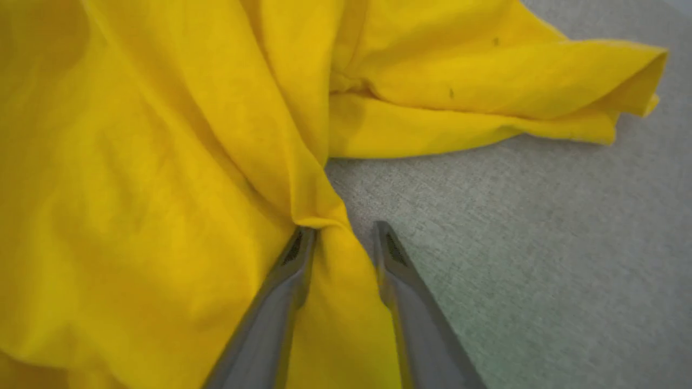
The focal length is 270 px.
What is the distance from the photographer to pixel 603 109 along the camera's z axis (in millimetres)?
104

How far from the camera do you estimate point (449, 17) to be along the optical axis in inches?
3.87

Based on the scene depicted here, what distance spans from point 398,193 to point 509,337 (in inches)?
2.56

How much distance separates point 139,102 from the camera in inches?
3.95

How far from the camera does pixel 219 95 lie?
0.088m

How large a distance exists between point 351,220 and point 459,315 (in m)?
0.051

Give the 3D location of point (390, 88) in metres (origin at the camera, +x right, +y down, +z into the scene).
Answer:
(0.018, -0.040, 0.102)

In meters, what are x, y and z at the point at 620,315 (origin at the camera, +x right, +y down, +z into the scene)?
(0.107, 0.047, 0.097)

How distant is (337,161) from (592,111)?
10.6 cm

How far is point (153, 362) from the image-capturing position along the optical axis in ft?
0.278

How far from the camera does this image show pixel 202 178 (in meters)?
0.096

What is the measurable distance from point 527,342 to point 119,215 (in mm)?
154

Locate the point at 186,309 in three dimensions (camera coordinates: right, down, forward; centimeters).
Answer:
(-5.4, 4.0, 9.0)

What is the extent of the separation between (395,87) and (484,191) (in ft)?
0.171

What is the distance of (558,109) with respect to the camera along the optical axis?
0.098 metres

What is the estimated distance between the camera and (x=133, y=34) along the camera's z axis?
0.295 ft

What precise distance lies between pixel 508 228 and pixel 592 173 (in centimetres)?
4.6

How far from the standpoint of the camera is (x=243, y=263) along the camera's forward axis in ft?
0.303
